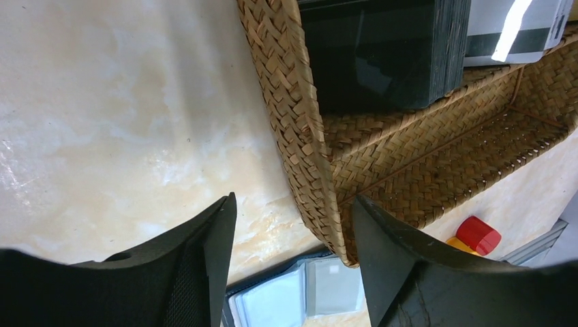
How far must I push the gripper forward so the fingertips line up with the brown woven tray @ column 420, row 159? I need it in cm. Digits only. 10
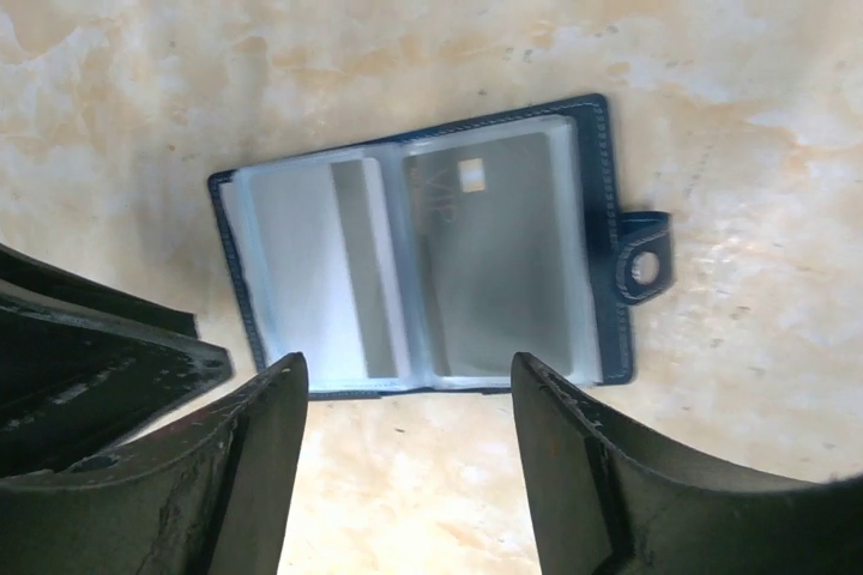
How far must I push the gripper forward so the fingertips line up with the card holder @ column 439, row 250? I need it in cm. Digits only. 5
